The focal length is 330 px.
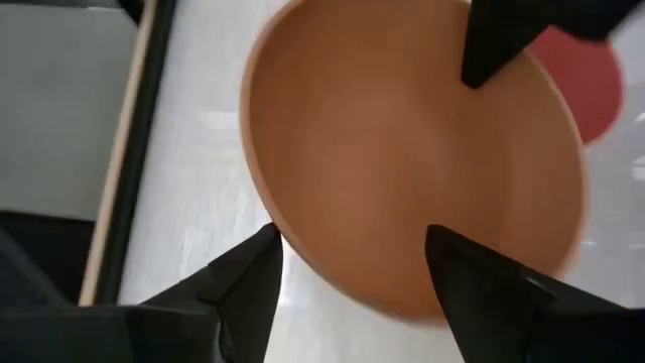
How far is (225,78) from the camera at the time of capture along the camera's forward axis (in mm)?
378

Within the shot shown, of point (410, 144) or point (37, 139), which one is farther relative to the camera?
point (37, 139)

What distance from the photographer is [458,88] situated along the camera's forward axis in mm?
163

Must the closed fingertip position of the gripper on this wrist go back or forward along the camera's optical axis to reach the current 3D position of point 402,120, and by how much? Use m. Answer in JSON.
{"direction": "forward", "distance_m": 0.062}

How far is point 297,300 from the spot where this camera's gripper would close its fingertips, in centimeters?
24.2

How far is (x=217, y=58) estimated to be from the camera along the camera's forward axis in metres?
0.384

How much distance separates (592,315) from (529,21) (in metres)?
0.112

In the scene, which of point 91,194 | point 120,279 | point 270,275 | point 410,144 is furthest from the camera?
point 91,194

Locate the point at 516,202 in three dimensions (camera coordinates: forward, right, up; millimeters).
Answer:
(146, 86, -8)

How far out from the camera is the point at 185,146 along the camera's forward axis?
364mm

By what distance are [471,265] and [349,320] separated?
269 mm

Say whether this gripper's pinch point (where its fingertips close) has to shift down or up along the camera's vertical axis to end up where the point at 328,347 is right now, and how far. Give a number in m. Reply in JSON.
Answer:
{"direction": "down", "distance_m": 0.140}

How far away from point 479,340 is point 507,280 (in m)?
0.019

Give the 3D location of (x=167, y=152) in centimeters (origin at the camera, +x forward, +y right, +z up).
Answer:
(36.3, -17.6, 3.5)

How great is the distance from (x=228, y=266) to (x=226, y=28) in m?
0.390

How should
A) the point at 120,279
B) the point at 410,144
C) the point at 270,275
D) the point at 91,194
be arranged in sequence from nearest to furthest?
1. the point at 270,275
2. the point at 410,144
3. the point at 120,279
4. the point at 91,194

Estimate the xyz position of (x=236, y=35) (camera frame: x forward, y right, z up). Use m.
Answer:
(0.389, -0.107, 0.177)

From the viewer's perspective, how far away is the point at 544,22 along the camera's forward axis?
4.56 inches

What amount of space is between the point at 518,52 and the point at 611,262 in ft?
1.012

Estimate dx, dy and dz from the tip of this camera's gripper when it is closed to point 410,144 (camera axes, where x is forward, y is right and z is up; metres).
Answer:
(0.060, 0.034, 0.039)

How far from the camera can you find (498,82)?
0.152m

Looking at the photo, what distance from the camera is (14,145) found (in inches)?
48.90

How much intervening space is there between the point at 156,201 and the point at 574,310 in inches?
14.72

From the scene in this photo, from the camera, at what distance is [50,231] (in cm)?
88.4

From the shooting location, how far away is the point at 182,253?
0.342 m

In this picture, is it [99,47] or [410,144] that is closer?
[410,144]

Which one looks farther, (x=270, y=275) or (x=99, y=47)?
(x=99, y=47)
